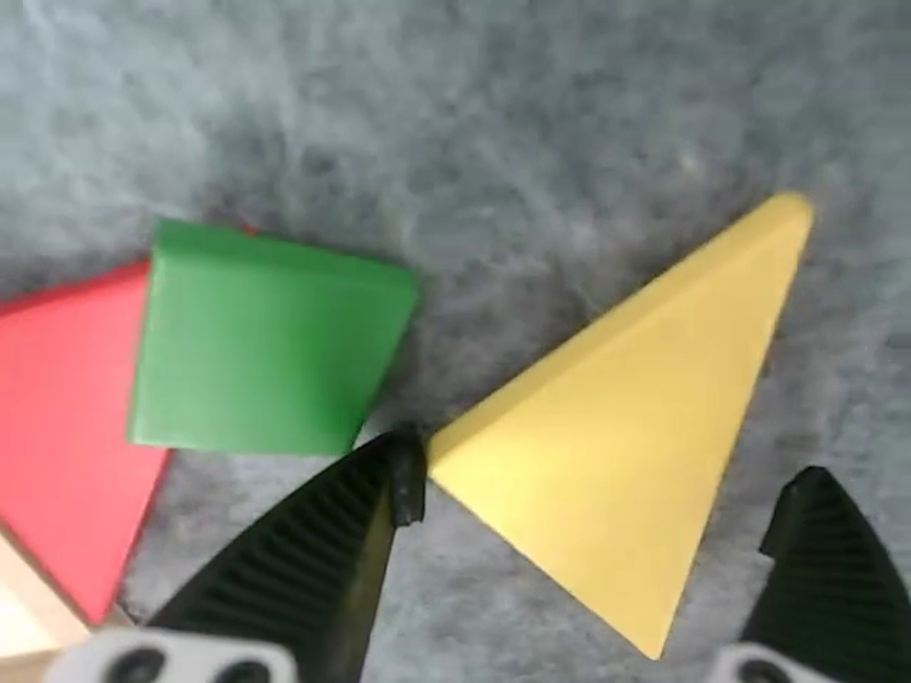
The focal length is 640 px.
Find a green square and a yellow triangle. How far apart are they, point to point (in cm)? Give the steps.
Green square: at (271, 337), depth ≈ 9.4 cm
Yellow triangle: at (592, 461), depth ≈ 10.6 cm
Offset across the image ≈ 5.4 cm
Depth offset = 10.6 − 9.4 = 1.2 cm
Total distance = √(offset across the image² + depth offset²) = √(5.4² + 1.2²) = 5.5 cm
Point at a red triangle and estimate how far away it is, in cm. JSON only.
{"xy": [77, 487], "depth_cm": 11.9}
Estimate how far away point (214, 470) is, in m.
0.13
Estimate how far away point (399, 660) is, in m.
0.15
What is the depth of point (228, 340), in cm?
9.3
